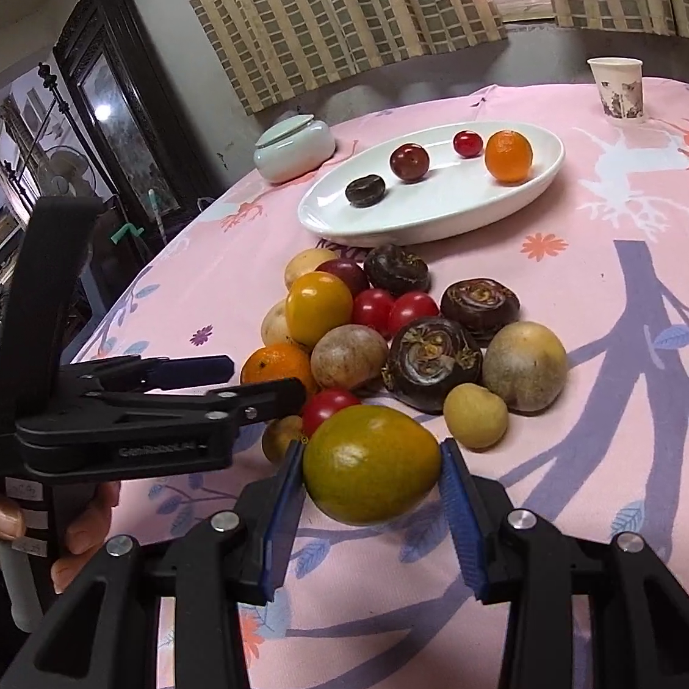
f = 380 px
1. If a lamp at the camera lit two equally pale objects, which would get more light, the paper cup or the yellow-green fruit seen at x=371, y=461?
the yellow-green fruit
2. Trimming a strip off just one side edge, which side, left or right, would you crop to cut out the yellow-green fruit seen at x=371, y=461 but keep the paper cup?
left
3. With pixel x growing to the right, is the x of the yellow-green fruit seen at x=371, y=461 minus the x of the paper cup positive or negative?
negative
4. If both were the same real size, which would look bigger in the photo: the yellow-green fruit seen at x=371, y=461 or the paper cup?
the yellow-green fruit
